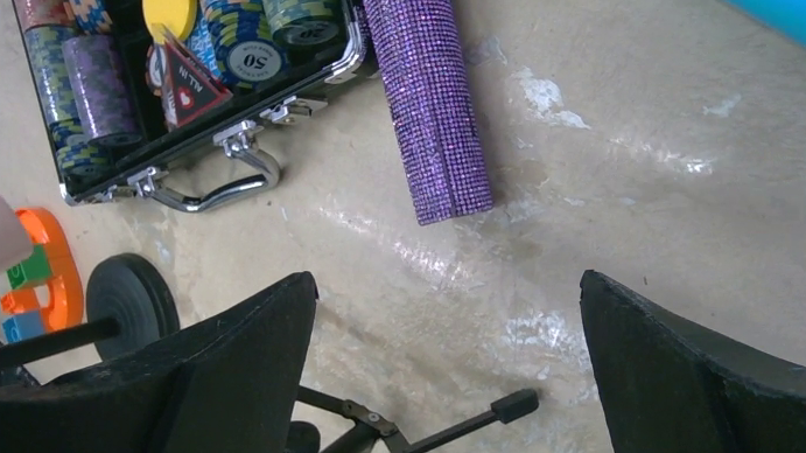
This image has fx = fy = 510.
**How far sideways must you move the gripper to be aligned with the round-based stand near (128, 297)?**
10 in left

